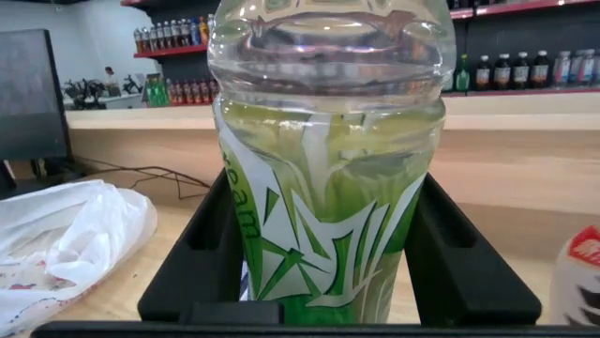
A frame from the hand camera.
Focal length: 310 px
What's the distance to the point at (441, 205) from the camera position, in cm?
It's 9.5 cm away.
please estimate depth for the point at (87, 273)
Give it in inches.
That's 15.5 in.
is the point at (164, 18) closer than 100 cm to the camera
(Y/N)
N
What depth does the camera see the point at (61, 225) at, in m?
That's 0.573 m.
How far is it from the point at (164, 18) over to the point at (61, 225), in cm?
Looks like 218.0 cm.
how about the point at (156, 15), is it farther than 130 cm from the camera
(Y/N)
Y
